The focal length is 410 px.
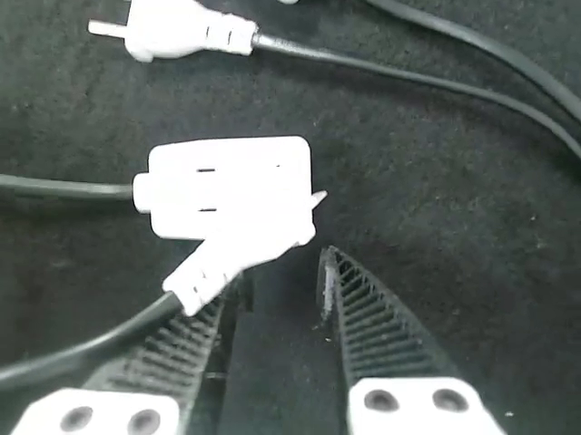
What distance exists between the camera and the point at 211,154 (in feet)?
0.387

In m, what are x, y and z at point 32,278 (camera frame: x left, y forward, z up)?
(0.091, 0.140, -0.021)

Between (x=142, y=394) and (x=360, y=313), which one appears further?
(x=360, y=313)

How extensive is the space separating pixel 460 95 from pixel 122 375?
121mm

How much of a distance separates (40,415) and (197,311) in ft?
0.121

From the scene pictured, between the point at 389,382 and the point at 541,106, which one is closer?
the point at 389,382

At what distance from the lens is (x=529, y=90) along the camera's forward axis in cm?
12.9

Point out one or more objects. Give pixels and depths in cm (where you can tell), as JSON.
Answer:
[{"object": "flat two-prong plug", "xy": [182, 32], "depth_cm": 12.7}, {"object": "white socket", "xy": [227, 186], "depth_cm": 11.7}, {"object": "white plug", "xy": [241, 249]}]

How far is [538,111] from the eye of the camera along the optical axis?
129mm

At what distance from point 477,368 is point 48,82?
170 mm

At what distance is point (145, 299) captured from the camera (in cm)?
13.9

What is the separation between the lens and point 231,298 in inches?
4.28

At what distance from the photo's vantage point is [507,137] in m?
0.129

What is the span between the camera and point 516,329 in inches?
5.18

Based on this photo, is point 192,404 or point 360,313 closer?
point 192,404

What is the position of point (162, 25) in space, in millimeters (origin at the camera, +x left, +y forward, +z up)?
(42, 126, 59)

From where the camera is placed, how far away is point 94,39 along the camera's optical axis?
0.443 ft
